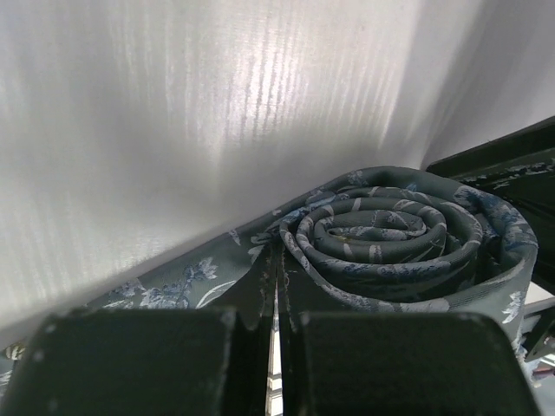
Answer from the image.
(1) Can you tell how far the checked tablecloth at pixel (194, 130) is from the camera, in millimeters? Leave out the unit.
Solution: can't see any checked tablecloth
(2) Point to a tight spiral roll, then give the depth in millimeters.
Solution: (389, 232), 127 mm
